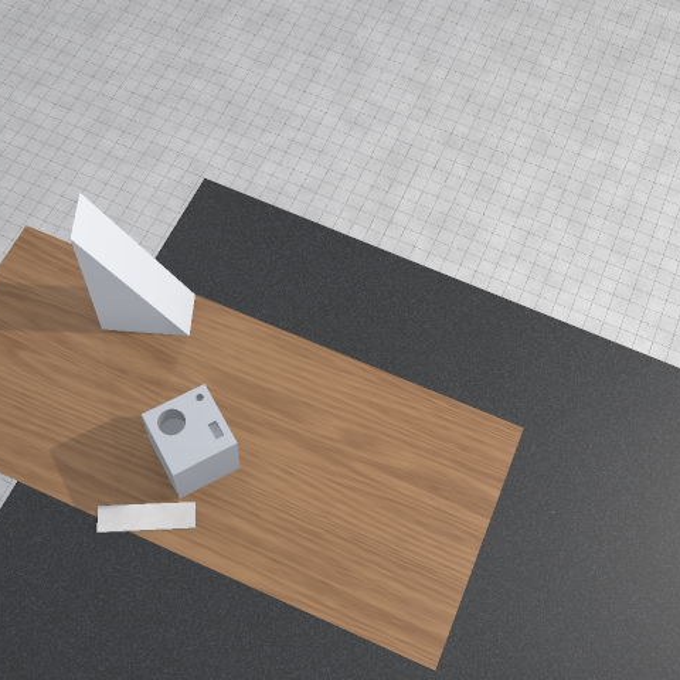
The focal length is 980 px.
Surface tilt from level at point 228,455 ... 89 deg
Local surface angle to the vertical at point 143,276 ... 27 deg
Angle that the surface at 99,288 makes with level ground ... 90 deg
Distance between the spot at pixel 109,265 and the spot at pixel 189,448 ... 20 centimeters
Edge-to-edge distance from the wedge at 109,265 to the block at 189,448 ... 10 centimeters
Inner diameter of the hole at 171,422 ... 3 centimeters
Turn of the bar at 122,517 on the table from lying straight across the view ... 4 deg
